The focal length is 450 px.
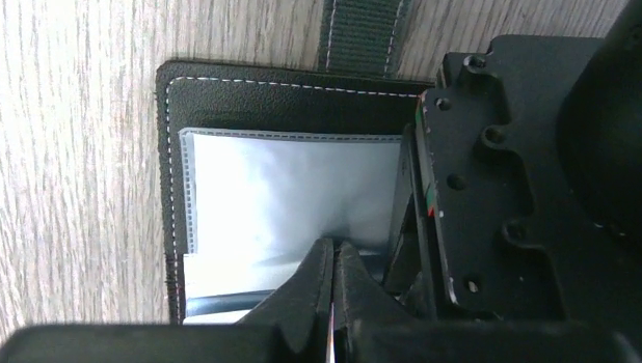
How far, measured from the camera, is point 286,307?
8.7 centimetres

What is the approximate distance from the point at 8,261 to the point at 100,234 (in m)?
0.027

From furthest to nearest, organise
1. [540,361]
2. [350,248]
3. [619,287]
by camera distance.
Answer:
[350,248], [619,287], [540,361]

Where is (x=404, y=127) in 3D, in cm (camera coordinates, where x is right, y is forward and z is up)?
(2.5, 13.3, 1.6)

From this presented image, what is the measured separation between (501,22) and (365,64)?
1.60 inches

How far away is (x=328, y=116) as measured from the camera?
128 millimetres

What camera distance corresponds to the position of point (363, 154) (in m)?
0.136

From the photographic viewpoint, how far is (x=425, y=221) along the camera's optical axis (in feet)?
0.299

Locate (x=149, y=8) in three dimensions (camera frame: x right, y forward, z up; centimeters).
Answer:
(-4.0, 10.8, 4.1)

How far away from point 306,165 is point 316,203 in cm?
1.4

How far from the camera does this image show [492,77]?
94 millimetres

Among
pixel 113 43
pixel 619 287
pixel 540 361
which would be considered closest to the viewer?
pixel 540 361

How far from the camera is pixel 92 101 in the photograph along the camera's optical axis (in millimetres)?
116

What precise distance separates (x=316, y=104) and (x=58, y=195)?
0.248ft

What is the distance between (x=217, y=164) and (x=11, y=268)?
0.228 ft

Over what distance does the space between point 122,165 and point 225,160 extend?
28mm

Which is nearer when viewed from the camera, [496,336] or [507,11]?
[496,336]

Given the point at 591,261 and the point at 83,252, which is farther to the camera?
the point at 83,252

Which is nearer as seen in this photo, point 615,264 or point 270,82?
point 615,264

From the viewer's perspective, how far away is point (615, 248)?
0.229 ft

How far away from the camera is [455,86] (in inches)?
3.87

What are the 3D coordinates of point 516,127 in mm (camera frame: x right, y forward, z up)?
(38, 86, 11)

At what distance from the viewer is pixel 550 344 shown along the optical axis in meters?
0.032
